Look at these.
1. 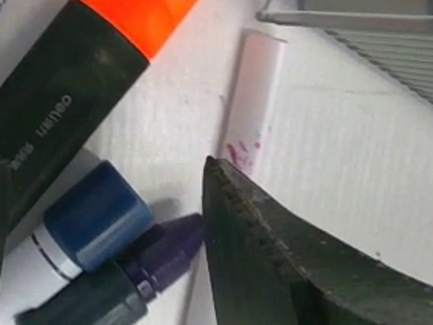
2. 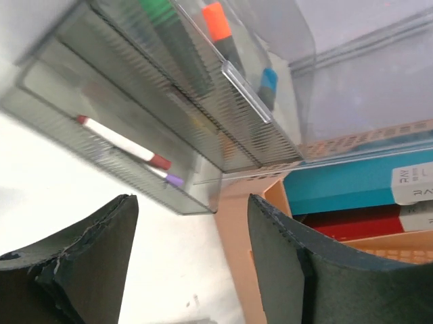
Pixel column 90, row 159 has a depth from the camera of 0.28 meters.
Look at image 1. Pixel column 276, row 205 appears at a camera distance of 0.12 meters.
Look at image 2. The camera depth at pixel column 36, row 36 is 0.26 meters.
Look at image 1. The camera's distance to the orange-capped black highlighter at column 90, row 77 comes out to 0.16 meters.
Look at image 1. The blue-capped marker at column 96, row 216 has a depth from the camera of 0.17 meters.
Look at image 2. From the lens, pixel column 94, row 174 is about 0.29 meters away.
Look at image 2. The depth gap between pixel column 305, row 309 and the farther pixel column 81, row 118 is 0.19 meters.
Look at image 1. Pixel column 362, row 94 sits 0.23 meters from the camera.
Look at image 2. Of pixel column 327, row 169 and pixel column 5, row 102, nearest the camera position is pixel column 5, row 102.
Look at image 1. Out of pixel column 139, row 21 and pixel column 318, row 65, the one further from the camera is pixel column 318, row 65.
